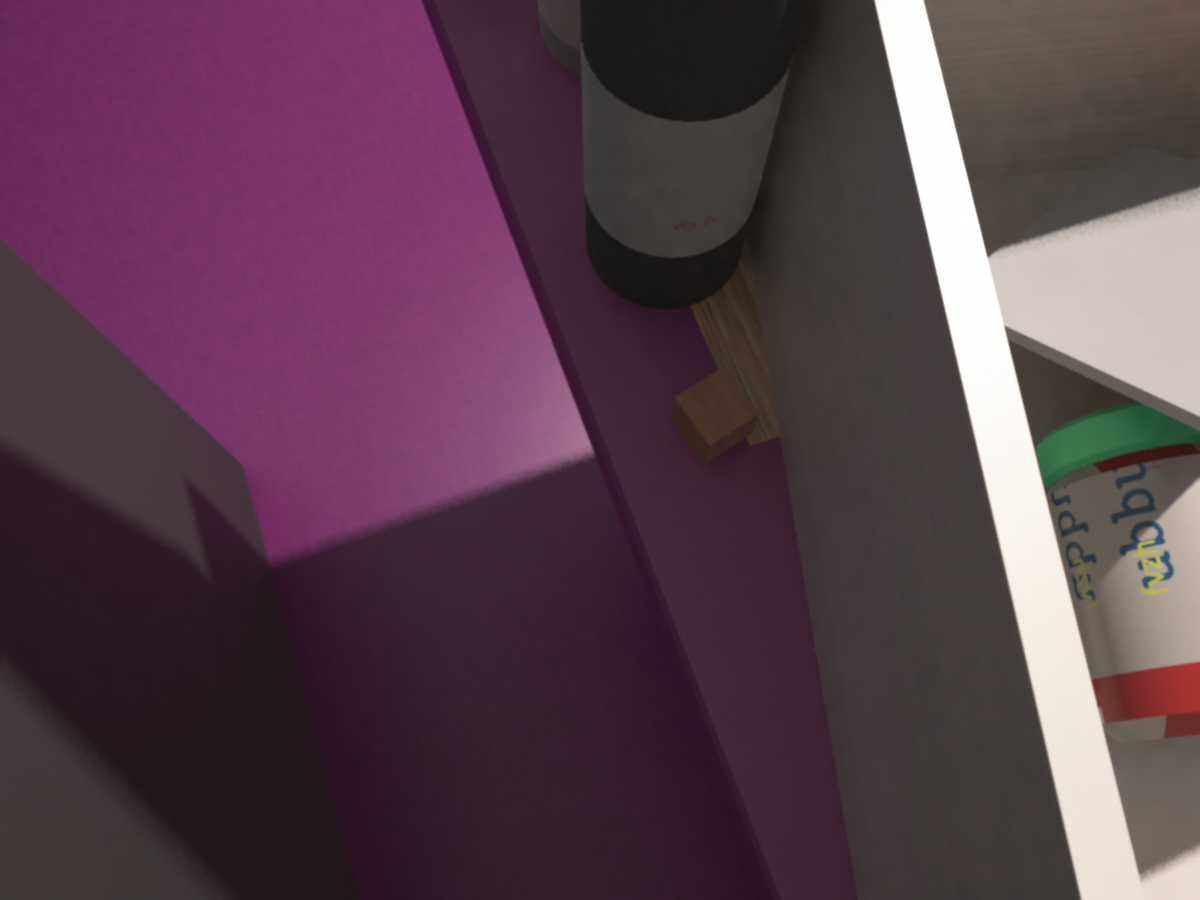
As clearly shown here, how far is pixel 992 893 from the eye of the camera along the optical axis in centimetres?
21.4

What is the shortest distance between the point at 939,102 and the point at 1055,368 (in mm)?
192

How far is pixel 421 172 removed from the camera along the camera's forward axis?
50.24 inches

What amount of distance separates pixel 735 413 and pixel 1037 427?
11.1cm

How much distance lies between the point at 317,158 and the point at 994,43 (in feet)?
3.552

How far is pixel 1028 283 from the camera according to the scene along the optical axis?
326mm

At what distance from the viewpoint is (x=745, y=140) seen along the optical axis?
0.302 metres

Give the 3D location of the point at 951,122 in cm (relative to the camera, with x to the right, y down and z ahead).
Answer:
(7.3, -6.8, 22.1)

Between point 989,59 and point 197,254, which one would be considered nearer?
point 989,59

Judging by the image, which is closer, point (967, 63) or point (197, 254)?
point (967, 63)

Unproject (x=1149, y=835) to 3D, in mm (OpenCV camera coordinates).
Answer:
(174, 122, 334)

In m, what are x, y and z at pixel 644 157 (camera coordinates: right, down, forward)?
(0.013, -0.084, 0.305)

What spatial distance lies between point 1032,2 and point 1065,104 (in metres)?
0.063

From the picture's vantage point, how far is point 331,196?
1266 millimetres

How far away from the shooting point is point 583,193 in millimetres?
411

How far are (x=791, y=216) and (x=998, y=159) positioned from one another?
119 mm

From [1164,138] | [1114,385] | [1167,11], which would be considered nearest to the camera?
[1114,385]

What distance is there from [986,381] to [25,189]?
4.413 ft

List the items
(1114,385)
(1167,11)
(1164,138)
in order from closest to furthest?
1. (1114,385)
2. (1167,11)
3. (1164,138)

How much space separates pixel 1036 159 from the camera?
0.400 m

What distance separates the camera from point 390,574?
3.681 ft

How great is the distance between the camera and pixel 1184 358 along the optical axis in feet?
0.944
